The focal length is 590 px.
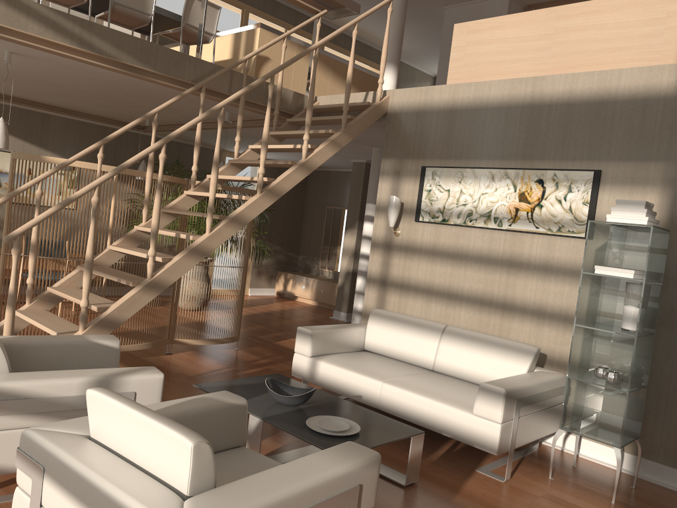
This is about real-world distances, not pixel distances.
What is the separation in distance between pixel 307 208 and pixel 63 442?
30.2 feet

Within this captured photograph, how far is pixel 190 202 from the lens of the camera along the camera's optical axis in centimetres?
513

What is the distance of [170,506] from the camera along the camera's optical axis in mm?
1567

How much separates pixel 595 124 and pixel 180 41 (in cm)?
395

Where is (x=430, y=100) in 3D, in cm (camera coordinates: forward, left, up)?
(514, -80, 135)

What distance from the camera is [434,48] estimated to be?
11.6 m

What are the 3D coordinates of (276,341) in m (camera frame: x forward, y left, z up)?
(6.67, 0.70, -1.00)

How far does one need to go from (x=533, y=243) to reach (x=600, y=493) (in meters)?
1.78

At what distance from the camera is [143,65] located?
15.8 feet

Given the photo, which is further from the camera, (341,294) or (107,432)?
(341,294)

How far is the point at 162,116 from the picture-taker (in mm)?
7341

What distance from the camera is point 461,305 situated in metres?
4.81

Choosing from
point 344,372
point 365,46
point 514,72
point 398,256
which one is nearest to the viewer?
point 344,372

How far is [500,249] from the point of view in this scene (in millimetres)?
4604

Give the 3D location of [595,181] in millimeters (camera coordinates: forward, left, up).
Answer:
(4114, -1802, 508)

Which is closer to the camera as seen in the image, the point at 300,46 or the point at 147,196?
the point at 147,196

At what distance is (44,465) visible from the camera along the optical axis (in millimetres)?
1861

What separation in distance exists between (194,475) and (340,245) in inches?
343

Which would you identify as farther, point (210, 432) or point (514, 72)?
point (514, 72)

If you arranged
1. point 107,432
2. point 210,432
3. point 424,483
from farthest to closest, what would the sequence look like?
point 424,483
point 210,432
point 107,432

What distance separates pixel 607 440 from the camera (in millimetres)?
3438

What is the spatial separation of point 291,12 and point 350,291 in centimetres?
513

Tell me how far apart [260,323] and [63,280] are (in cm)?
347
